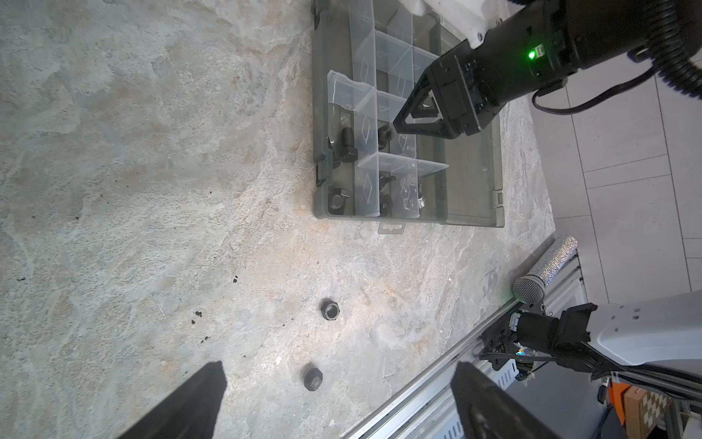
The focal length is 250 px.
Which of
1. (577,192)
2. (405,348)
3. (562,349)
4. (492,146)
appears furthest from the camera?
(577,192)

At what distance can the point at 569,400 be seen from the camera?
0.573 metres

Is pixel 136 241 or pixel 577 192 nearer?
pixel 136 241

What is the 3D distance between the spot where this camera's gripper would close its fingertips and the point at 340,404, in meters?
0.276

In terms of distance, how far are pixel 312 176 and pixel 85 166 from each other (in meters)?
0.221

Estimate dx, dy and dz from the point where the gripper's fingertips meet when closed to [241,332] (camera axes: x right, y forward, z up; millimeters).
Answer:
(-108, 179, -52)

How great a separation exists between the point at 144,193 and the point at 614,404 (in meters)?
1.140

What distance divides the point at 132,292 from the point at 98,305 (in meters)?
0.026

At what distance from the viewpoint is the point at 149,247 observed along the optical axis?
24.0cm

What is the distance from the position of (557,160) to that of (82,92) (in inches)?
34.50

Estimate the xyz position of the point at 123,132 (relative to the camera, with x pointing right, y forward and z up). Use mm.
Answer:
(-208, 237, 92)

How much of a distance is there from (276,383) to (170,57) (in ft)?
1.162

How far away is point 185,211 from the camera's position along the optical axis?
25.6cm

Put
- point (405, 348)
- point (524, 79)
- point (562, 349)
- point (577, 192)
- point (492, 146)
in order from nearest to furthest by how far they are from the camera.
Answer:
point (524, 79)
point (405, 348)
point (562, 349)
point (492, 146)
point (577, 192)

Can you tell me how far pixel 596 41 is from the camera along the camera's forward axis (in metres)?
0.170

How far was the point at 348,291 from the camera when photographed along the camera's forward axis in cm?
33.4

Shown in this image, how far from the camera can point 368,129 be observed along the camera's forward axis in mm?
321

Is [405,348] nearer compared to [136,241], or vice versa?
[136,241]

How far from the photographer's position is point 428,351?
393mm

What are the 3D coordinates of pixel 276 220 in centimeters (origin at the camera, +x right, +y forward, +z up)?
(-7.6, 29.7, 1.4)

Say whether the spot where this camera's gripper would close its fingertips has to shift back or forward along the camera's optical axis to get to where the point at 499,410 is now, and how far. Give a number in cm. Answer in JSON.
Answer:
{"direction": "back", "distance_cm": 2.6}

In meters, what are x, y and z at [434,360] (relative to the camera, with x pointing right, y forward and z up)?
(0.156, 0.399, -0.194)

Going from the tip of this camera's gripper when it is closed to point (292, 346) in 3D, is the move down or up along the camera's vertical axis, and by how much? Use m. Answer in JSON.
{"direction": "down", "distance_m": 0.077}

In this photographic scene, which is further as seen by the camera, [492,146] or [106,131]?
[492,146]

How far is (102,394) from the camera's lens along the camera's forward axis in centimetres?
21.9

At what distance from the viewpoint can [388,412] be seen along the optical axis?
35.1 centimetres

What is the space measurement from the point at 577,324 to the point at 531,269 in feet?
0.425
